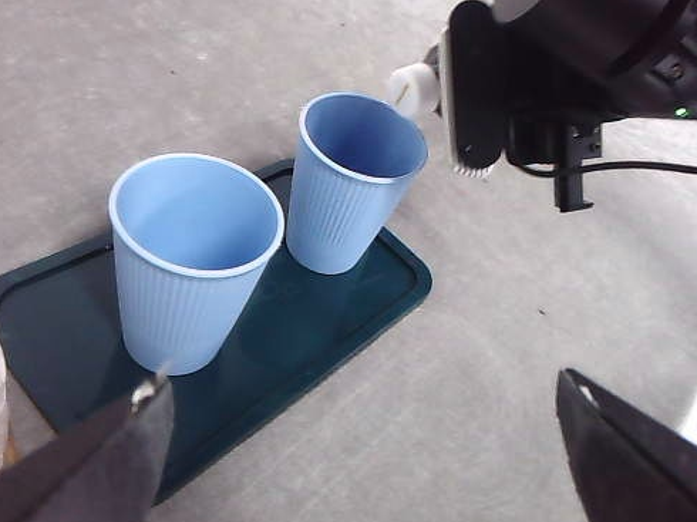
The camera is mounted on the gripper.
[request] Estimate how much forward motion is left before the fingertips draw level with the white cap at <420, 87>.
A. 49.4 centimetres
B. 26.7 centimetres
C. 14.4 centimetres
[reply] B
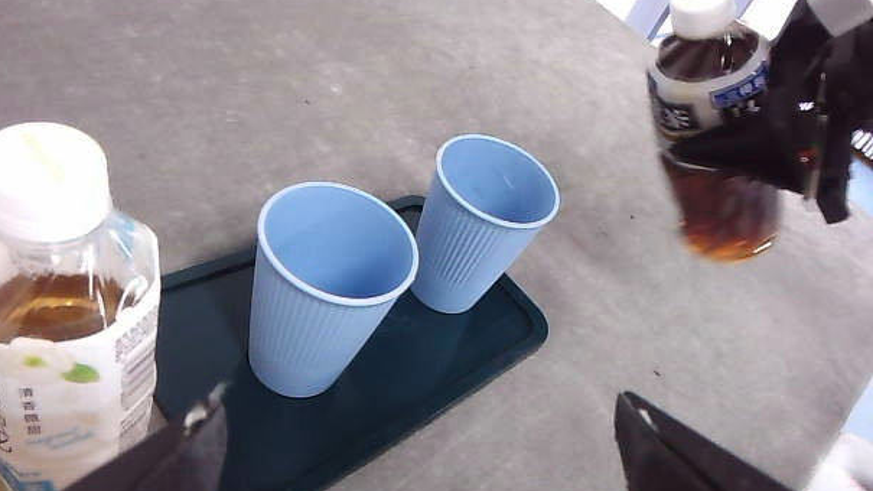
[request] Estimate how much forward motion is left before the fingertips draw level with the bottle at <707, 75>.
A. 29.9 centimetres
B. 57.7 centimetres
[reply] A
